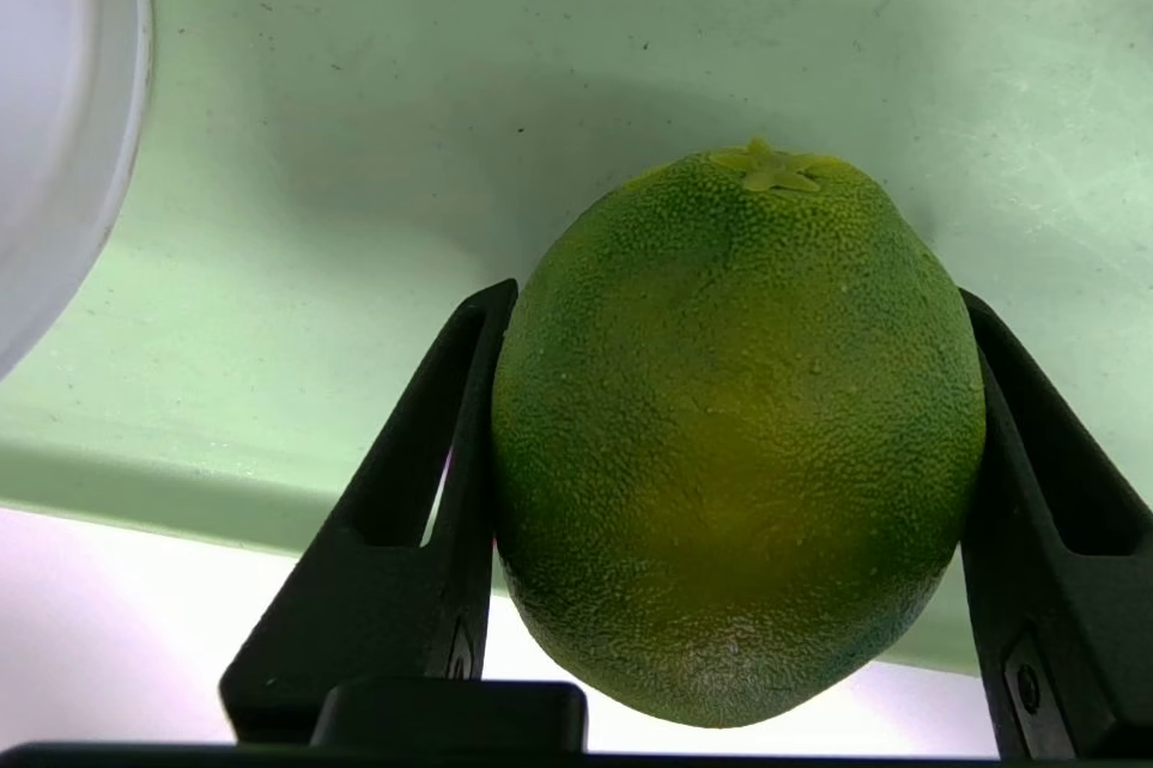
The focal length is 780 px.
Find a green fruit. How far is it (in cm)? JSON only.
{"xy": [739, 407], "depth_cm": 8.2}
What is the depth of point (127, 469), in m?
0.171
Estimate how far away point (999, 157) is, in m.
0.116
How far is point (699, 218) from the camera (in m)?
0.086
